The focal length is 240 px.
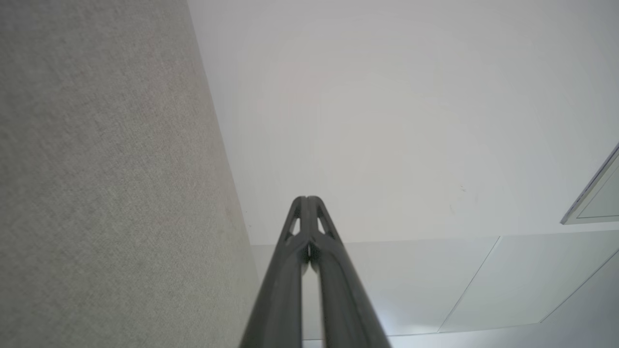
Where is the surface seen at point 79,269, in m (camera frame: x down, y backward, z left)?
(0.065, -0.143, 0.144)

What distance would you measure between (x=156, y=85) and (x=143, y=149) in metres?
0.06

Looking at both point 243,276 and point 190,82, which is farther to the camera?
point 243,276

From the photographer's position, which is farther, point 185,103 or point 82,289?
point 185,103

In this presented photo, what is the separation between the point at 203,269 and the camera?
0.953 ft

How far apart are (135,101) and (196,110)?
0.347 feet

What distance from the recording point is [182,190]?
0.26 metres

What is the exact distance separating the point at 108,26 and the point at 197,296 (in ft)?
0.91

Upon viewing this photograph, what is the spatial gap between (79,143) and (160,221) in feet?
0.33

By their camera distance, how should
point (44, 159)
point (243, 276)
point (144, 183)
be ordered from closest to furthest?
1. point (44, 159)
2. point (144, 183)
3. point (243, 276)

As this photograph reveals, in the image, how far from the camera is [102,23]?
159mm

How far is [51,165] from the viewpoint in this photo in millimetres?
128

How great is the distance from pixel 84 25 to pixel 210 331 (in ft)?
1.12

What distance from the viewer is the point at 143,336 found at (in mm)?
192

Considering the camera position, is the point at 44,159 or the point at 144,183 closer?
the point at 44,159

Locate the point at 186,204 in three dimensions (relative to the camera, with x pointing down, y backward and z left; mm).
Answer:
(42, -262, 133)

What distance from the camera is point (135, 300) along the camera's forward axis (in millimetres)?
186

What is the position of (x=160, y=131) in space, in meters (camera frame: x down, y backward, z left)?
(-0.033, -0.223, 0.138)

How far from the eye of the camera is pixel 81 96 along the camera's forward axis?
5.71 inches

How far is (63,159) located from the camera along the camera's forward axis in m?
0.13

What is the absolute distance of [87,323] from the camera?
146 millimetres

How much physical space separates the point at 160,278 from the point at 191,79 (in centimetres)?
22.4

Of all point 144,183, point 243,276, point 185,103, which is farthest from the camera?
point 243,276
